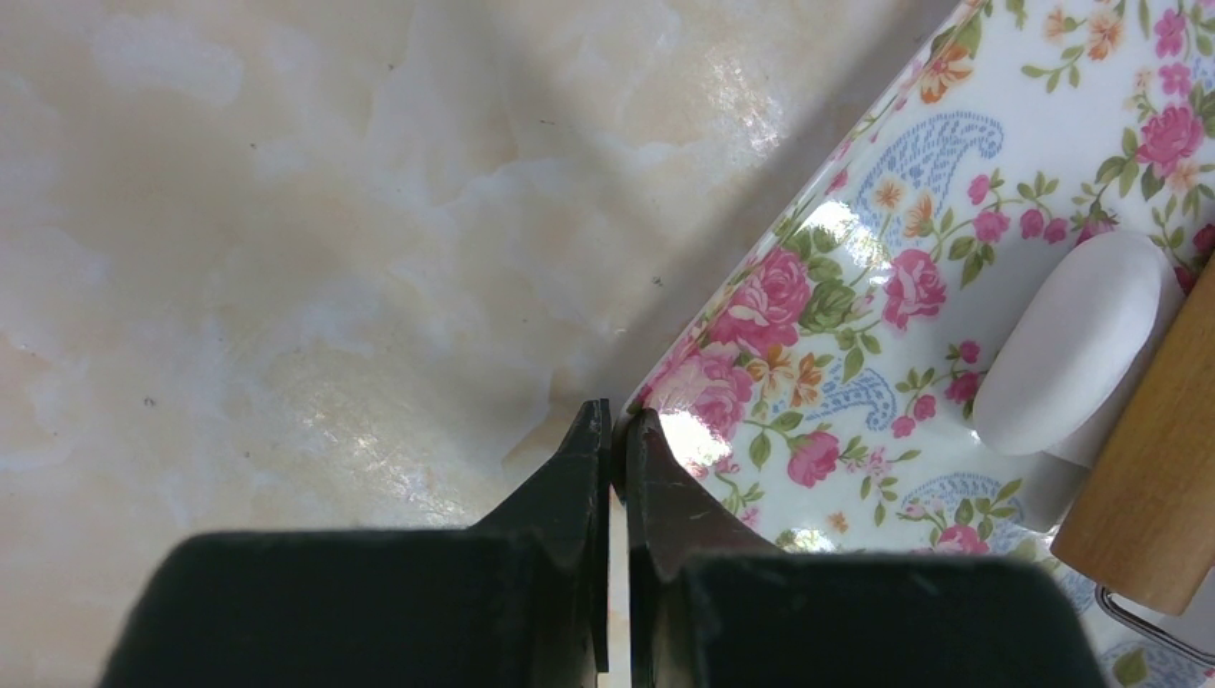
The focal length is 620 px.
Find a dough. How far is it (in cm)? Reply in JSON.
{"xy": [1075, 344], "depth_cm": 14.8}
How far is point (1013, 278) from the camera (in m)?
0.161
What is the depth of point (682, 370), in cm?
15.2
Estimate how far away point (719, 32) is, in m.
0.135
